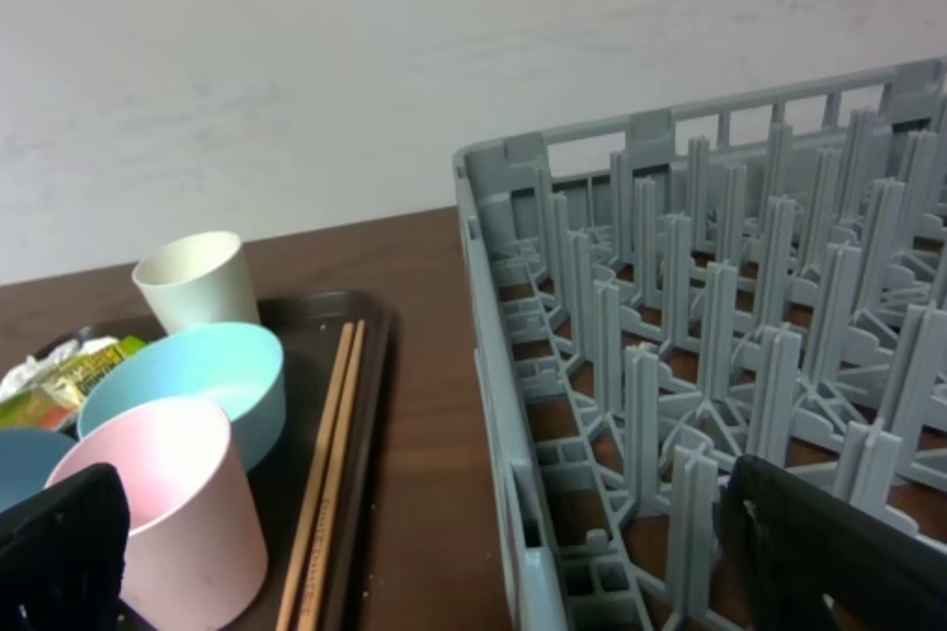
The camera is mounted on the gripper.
Query: Along the tool's pointing axis, how far past the tip is the black tray at (304, 317) in millimeters? No need to be exact.
Result: 354
Query: how far to the pink cup at (192, 577) from the fingertips
Use millimeters. No need to be exact.
Result: 175
Query: Is the black tray at (304, 317) sitting left or right of the fingertips?
Result: left
